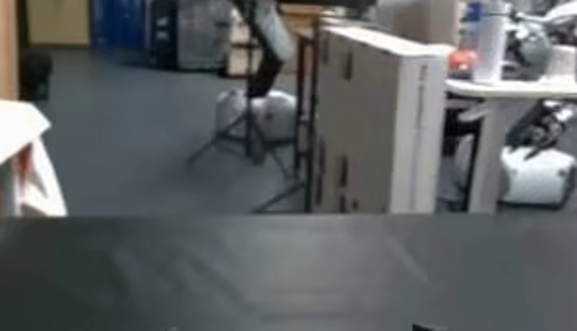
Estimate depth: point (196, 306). Around 19.5in
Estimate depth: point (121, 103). Around 189.3in
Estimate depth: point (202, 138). Around 156.5in
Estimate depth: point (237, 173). Around 133.0in
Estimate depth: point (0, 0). Around 93.1in
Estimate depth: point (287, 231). Around 25.3in
